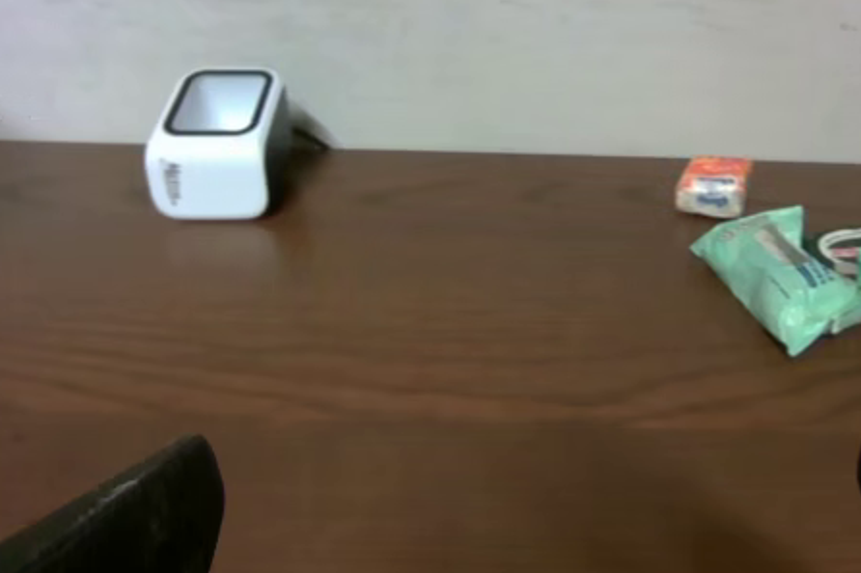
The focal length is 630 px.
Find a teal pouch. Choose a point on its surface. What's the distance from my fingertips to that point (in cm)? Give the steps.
Where the fingertips would meet: at (523, 481), depth ≈ 9.5 cm
Teal pouch: at (807, 303), depth ≈ 36.3 cm
Forward = object depth - fingertip depth = 36.3 - 9.5 = 26.8 cm
Right of the fingertips ≈ 16.5 cm
Down from the fingertips ≈ -0.4 cm
Straight-line distance = √(forward² + right² + down²) = √(26.8² + 16.5² + (-0.4)²) = 31.5 cm
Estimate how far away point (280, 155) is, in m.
0.525
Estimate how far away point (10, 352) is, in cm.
35.5
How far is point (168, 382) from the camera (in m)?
0.337
